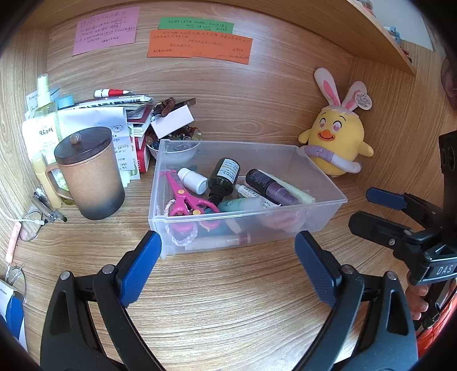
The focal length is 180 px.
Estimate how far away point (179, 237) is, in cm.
16.9
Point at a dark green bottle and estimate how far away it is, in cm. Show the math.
Location: (224, 175)
Edges: (211, 175), (233, 187)
Span in the image = sqrt((233 - 211)^2 + (187 - 175)^2) = 25 px
True span ≈ 3.8 cm
Distance from the camera = focal length * true span / span in the image = 180 * 3.8 / 25 = 27.4 cm
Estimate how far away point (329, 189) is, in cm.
24.5
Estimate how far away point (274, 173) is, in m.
0.359
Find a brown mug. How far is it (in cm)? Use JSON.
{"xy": [84, 156], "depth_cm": 14.6}
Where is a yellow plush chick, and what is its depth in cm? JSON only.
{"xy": [334, 138], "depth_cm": 33.8}
